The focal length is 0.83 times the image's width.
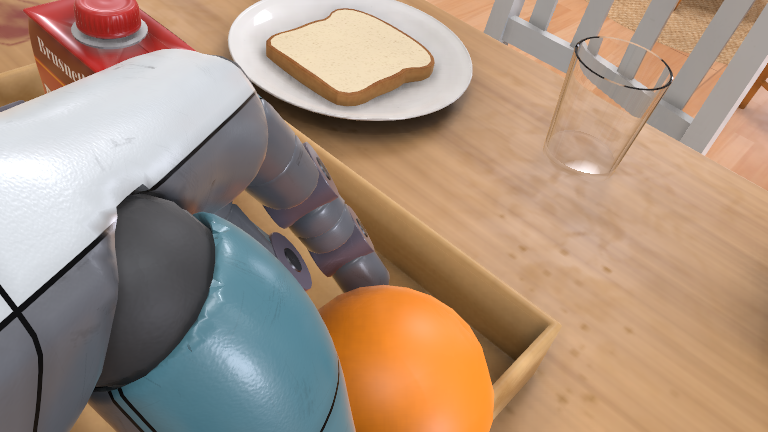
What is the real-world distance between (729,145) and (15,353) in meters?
2.203

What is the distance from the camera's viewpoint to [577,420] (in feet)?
1.074

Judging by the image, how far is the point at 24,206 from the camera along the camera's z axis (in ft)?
0.261

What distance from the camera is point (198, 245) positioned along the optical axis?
0.098m

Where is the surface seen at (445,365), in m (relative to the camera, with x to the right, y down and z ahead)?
(0.019, 0.046, 0.194)

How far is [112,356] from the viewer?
3.54 inches

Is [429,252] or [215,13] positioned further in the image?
[215,13]

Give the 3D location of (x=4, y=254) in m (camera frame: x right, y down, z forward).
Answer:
(-0.044, 0.004, 0.075)

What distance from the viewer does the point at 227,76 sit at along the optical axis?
14.2 cm

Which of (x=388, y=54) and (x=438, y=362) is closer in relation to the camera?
(x=438, y=362)

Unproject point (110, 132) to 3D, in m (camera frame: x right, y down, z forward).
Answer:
(-0.042, -0.013, 0.098)

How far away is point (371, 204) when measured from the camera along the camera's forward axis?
367mm

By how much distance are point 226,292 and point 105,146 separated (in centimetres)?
2.8

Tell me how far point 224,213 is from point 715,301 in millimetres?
343

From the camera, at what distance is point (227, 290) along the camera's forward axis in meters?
0.097

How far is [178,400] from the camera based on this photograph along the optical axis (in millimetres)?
94

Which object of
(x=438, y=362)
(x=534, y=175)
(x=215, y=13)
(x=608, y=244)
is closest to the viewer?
(x=438, y=362)

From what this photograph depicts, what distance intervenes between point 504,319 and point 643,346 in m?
0.096

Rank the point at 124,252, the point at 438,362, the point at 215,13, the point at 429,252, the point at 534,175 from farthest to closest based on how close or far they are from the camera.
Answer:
the point at 215,13
the point at 534,175
the point at 429,252
the point at 438,362
the point at 124,252

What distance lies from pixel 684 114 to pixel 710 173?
17.93 inches

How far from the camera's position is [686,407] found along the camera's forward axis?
0.343 meters

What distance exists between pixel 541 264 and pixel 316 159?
0.234 meters

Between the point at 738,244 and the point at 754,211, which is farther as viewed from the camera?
the point at 754,211
